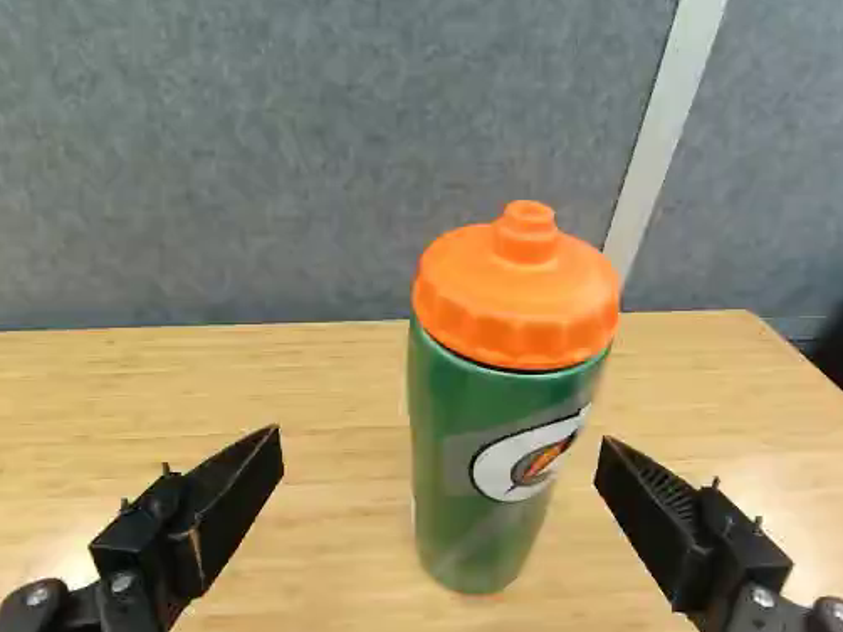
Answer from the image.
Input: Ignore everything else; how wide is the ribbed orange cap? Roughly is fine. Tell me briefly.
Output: The ribbed orange cap is roughly 63 mm across.
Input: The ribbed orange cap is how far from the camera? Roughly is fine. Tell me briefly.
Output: The camera sees the ribbed orange cap at a depth of 116 mm.
